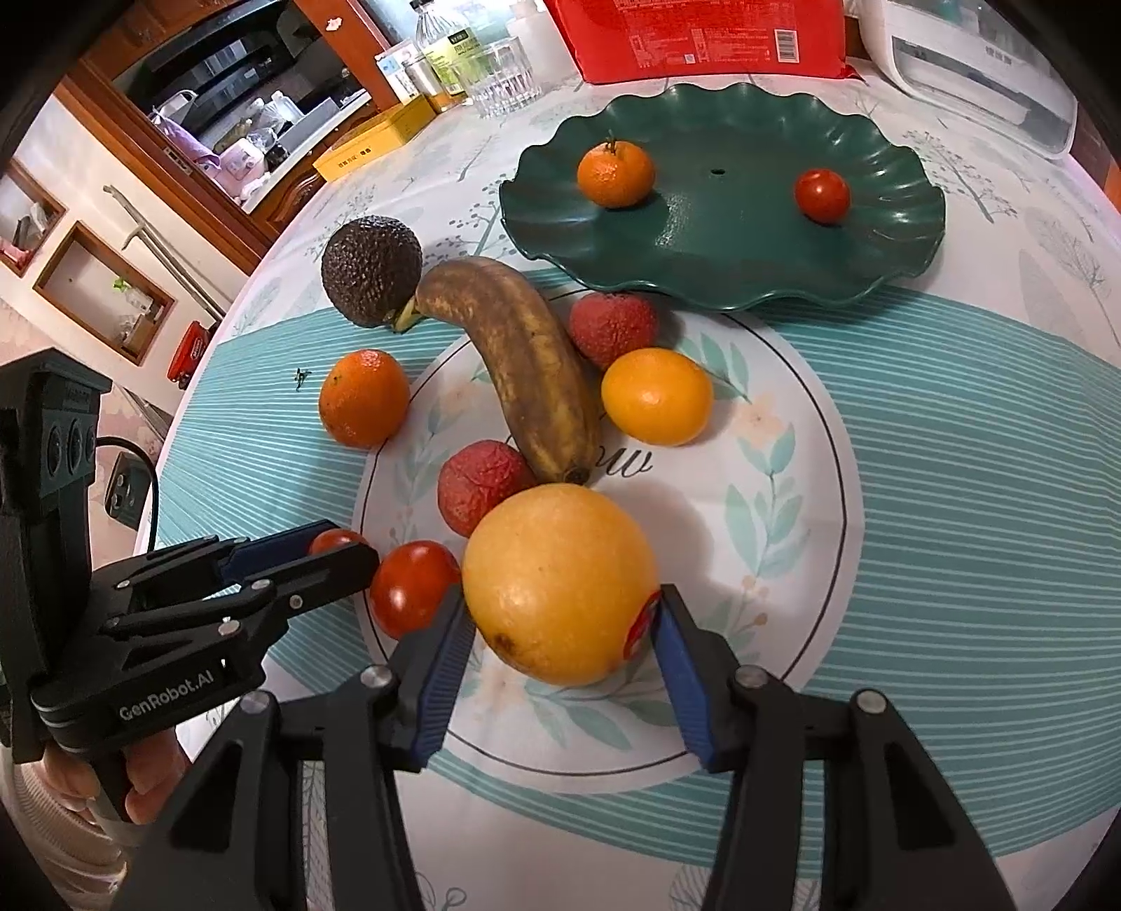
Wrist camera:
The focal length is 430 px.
the yellow citrus at <656, 393> grasp width (millimeters) = 35
measured distance the brown banana at <480, 296> to the yellow citrus at <656, 393> (millimeters) = 84
the large yellow grapefruit at <558, 567> breadth (millimeters) = 49
spatial distance the small red fruit at <609, 327> to the large yellow grapefruit at <558, 567> (millimeters) = 87
camera-nearest of the large yellow grapefruit at <558, 567> and the brown banana at <480, 296> = large yellow grapefruit
